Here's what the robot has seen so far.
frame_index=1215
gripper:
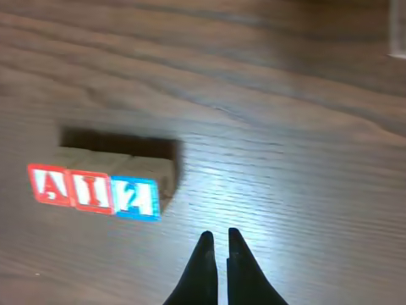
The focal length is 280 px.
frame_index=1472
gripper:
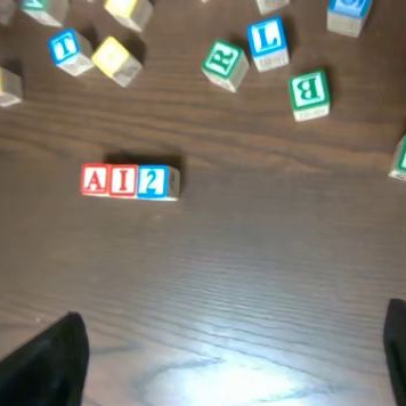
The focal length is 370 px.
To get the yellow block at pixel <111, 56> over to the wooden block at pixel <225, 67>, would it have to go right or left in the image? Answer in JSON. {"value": "right"}
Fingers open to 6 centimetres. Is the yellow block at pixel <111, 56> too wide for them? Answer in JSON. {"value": false}
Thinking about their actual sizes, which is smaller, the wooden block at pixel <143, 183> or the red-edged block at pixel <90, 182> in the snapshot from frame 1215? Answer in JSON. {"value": "red-edged block"}
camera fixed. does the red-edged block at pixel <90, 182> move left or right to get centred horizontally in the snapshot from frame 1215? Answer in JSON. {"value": "right"}
